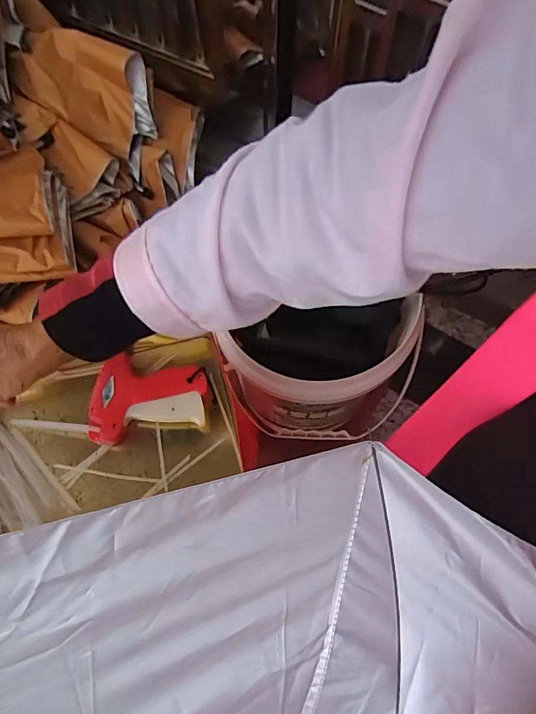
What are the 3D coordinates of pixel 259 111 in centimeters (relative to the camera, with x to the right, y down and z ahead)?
(-2.6, -43.5, 101.9)

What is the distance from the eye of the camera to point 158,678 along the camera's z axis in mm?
214

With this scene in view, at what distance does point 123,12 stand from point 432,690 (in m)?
1.067

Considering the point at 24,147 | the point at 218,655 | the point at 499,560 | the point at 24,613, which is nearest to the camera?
the point at 24,613

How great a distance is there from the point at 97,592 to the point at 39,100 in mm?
829

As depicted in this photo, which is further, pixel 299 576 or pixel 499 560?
pixel 499 560

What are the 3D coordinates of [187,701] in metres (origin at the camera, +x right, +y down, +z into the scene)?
(-0.049, 0.206, 0.218)

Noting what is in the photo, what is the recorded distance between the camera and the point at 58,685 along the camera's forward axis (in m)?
0.192

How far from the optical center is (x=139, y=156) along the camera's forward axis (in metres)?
0.857

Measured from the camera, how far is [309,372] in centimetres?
60.4

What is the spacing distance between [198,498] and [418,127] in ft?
0.626

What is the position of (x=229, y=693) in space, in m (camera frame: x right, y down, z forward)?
(-0.024, 0.210, 0.229)

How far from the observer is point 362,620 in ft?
0.858

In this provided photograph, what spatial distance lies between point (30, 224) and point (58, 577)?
0.605m

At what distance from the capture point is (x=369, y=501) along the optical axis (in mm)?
267

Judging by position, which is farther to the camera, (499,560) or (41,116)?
(41,116)

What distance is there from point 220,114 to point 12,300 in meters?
0.544

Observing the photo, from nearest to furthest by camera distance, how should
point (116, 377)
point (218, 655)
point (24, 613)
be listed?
point (24, 613) → point (218, 655) → point (116, 377)

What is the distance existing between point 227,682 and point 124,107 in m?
0.852

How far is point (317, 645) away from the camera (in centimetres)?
24.9

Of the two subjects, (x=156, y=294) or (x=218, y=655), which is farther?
(x=156, y=294)

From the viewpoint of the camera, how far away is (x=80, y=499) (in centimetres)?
44.2

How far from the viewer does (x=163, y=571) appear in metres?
0.214
